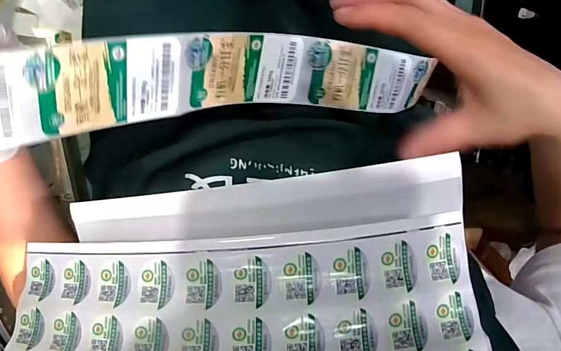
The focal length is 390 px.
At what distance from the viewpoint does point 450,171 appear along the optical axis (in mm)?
168

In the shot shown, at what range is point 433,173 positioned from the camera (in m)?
0.169

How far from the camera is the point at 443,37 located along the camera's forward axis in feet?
0.624

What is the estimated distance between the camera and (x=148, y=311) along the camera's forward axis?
0.503 feet

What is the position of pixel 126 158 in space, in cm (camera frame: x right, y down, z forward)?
(-15.5, -1.7, 36.8)

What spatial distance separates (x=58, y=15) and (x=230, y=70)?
23.55 inches

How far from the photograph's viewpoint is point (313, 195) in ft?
0.594

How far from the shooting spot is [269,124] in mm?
359

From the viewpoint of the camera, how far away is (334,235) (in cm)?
16.5

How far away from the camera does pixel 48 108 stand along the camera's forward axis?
8.38 inches

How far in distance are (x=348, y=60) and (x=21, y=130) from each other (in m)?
0.278

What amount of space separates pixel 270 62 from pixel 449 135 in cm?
16.7

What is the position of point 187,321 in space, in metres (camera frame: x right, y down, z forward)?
(-0.036, 0.061, 0.150)

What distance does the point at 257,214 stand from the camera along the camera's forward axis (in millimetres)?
187

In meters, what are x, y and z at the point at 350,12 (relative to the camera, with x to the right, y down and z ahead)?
(0.043, -0.090, 0.204)
